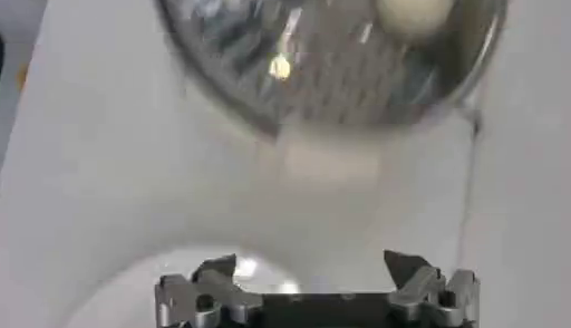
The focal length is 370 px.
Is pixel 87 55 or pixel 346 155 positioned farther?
pixel 346 155

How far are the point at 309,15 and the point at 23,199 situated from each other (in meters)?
0.349

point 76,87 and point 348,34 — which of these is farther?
point 76,87

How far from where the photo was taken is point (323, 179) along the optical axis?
48.1 centimetres

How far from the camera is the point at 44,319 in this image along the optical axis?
381 mm

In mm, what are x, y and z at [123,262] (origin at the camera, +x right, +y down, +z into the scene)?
(-181, 110, 407)

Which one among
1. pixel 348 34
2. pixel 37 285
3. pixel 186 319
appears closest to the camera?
pixel 186 319

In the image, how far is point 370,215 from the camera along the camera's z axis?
495 millimetres

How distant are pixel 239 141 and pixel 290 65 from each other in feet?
0.509

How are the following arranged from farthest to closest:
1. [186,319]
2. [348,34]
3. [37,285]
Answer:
[37,285]
[348,34]
[186,319]

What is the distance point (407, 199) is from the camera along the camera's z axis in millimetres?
513

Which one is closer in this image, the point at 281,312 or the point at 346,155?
the point at 281,312

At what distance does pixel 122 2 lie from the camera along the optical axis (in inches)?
17.11

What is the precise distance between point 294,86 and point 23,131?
0.978ft

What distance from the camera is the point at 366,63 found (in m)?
0.348

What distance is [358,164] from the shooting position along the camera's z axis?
498 millimetres

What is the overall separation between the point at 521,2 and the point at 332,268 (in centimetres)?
54.8

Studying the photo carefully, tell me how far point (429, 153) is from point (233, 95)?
0.362 m

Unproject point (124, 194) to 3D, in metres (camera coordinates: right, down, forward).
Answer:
(-0.182, 0.035, 0.415)

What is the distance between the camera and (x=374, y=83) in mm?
346

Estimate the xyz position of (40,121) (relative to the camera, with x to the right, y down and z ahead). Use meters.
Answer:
(-0.265, -0.046, 0.399)

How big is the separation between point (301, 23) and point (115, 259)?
0.318 m

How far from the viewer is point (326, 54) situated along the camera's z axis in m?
0.337
